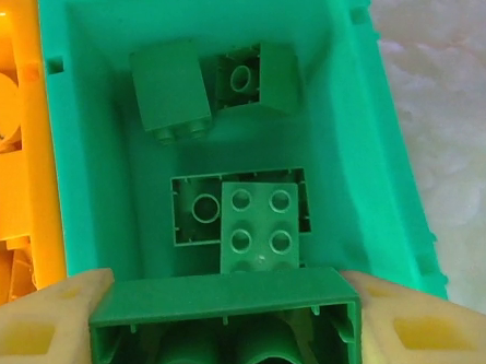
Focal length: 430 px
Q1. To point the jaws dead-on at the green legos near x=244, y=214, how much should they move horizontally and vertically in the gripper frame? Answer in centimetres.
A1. Right by 0.9 cm; down by 3.3 cm

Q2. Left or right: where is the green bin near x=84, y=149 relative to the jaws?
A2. Left

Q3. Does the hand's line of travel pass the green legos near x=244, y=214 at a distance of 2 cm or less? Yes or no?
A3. No

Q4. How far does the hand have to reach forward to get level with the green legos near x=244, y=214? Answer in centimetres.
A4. 7.4 cm

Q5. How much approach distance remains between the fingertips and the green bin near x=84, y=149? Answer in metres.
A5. 0.063 m

